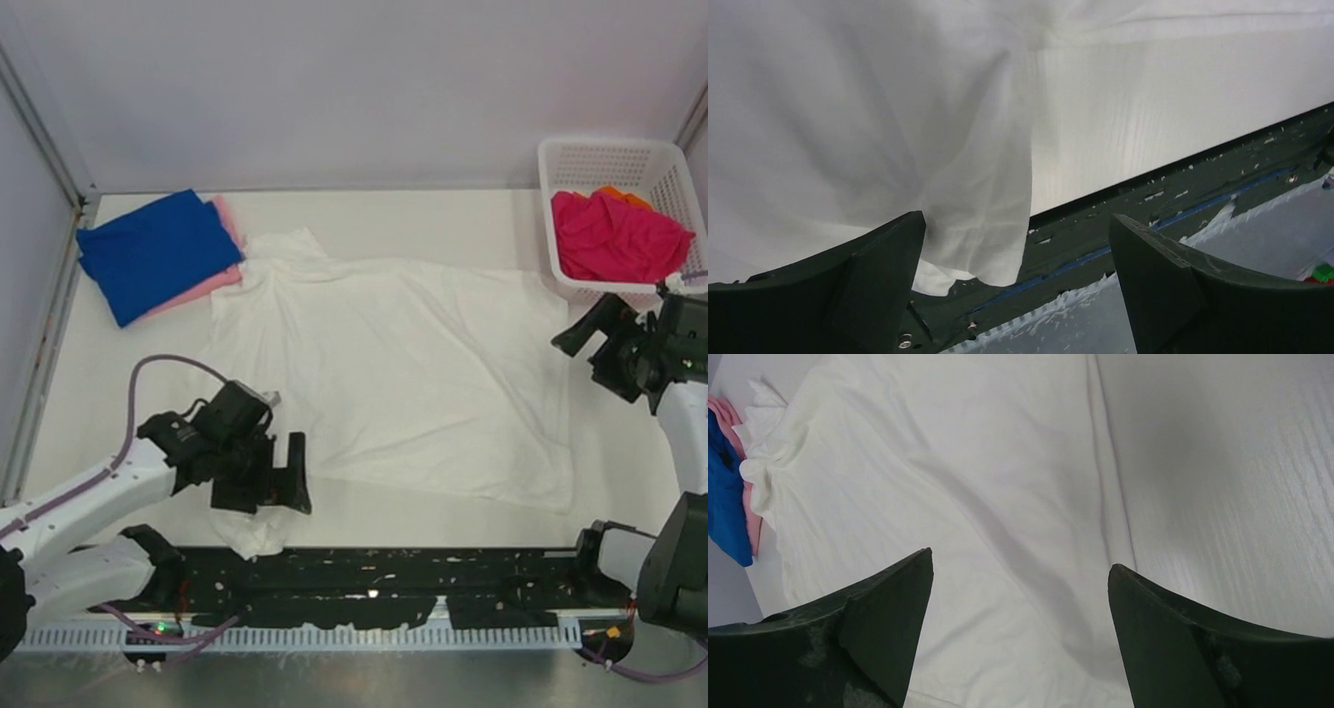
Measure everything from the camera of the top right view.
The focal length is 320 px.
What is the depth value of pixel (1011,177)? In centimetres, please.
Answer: 16
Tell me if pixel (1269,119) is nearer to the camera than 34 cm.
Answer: Yep
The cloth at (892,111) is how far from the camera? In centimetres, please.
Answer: 13
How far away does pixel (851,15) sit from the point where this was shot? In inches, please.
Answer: 4
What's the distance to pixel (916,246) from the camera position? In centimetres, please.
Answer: 14
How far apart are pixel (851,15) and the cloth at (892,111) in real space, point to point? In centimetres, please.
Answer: 4
